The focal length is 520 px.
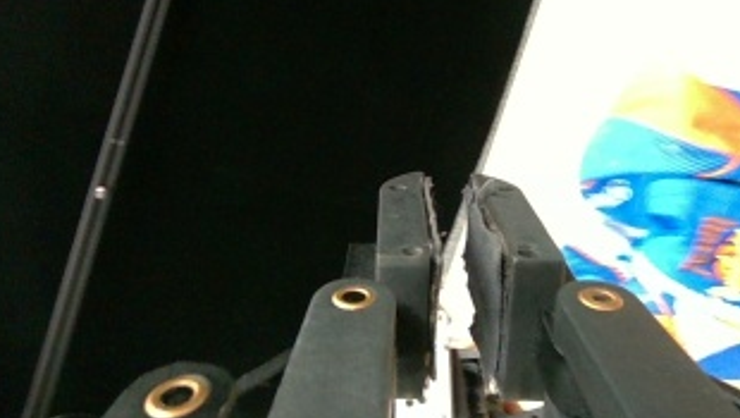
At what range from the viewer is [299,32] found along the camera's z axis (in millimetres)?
1079

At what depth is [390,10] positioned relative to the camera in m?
1.114

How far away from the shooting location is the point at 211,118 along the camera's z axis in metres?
1.082

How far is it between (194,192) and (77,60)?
0.327 meters

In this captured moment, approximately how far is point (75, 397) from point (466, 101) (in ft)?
3.624

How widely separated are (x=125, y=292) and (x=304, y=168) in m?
0.461

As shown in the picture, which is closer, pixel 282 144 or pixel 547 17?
pixel 547 17

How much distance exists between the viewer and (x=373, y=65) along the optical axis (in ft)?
3.760

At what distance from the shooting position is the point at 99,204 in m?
1.036

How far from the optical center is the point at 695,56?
0.405m

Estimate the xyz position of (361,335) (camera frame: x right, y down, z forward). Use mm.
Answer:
(-1, 16, 66)

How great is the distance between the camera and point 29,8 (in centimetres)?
92.5

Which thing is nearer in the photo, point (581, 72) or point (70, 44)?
point (581, 72)

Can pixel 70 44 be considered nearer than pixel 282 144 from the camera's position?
Yes

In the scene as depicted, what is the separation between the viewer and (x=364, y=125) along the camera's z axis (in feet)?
3.899

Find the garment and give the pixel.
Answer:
[734, 232]

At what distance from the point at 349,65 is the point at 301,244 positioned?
0.430 m

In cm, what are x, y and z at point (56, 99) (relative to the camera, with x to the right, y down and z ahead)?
(-57.9, -20.4, 98.0)
